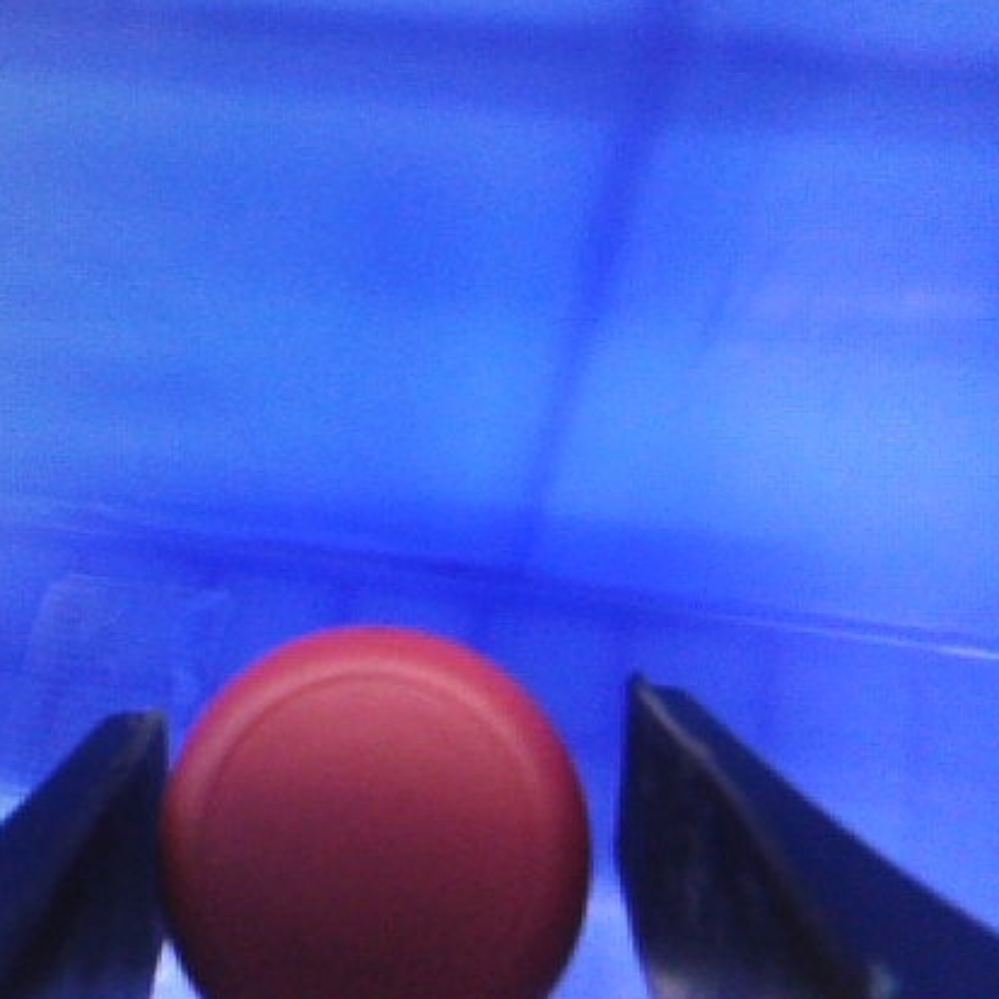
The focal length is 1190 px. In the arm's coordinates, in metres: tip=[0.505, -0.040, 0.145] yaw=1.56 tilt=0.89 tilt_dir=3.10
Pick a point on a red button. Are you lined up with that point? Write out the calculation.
Red button: pixel (375, 840)
Spot straight below the gripper: (401, 790)
Error right in the image ≈ -0.003 m
Error up in the image ≈ -0.007 m
Image right, in the arm's axes = (cos(yaw), sin(yaw)) = (cos(1.56), sin(1.56)) = (0.011, 1.000)
Image up, in the arm's axes = (-sin(yaw), cos(yaw)) = (-1.000, 0.011)
Move = error right · image right + error up · image up = -0.003 · (0.011, 1.000) + (-0.007) · (-1.000, 0.011) = (0.007, -0.003) m
Target = tip + move = (0.505, -0.040) + (0.007, -0.003) = (0.512, -0.043) m
Length of the move = √(0.007² + (-0.003)²) = 0.008 m
Lined up (within 0.02 m)? 0.008 < 0.02, so yes
